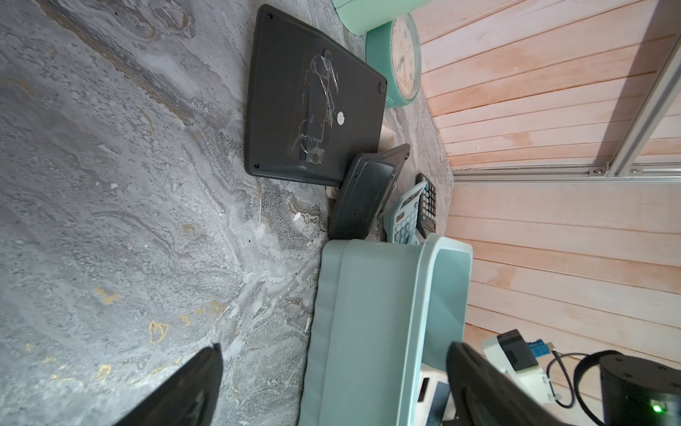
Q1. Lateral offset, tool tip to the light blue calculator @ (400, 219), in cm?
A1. right 12

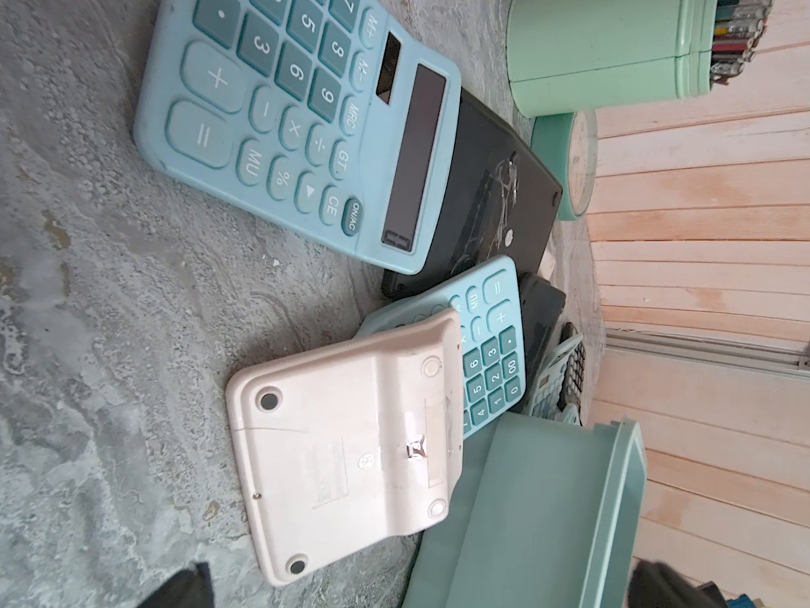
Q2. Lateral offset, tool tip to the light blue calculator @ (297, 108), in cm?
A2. left 5

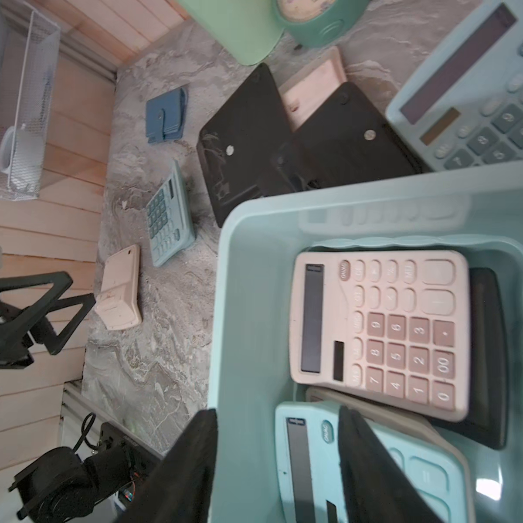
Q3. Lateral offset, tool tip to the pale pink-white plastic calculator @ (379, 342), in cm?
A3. right 8

